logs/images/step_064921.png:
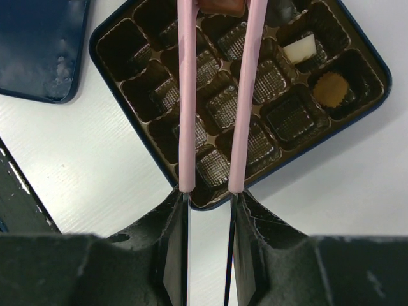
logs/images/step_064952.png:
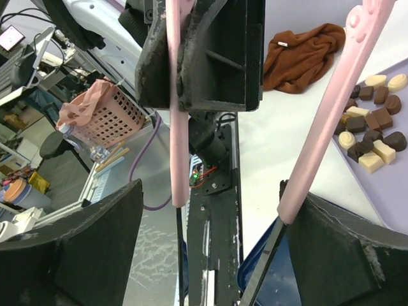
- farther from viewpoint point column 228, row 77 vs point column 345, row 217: point column 228, row 77
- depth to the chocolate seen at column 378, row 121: 17 inches
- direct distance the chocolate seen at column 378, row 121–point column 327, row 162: 4 inches
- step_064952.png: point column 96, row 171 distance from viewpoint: 38 inches
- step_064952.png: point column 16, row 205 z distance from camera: 125 inches
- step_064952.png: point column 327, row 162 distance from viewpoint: 18 inches
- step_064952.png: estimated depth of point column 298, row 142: 21 inches
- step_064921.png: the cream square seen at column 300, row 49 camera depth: 9 inches
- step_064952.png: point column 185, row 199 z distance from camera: 4 inches
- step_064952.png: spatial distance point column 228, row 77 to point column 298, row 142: 16 inches
